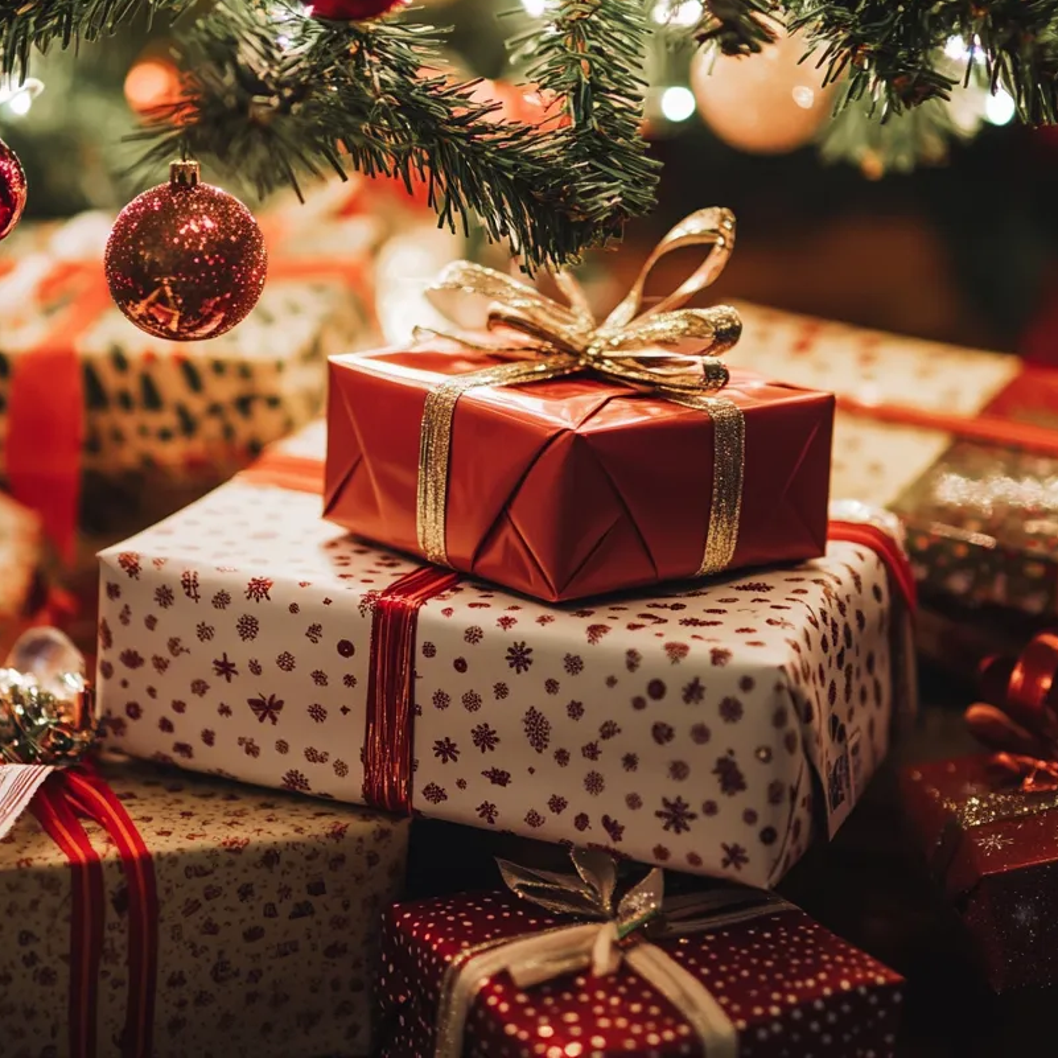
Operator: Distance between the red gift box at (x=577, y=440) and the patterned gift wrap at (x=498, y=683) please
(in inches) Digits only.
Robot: 3.8
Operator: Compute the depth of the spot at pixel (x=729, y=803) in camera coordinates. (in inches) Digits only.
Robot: 31.8
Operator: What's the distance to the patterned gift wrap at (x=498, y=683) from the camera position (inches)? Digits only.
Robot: 32.8
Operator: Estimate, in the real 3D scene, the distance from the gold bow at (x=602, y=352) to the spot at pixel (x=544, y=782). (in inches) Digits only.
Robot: 6.9
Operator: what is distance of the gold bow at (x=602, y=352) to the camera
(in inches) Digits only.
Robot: 35.3
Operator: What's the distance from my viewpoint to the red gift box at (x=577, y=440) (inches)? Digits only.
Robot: 32.4
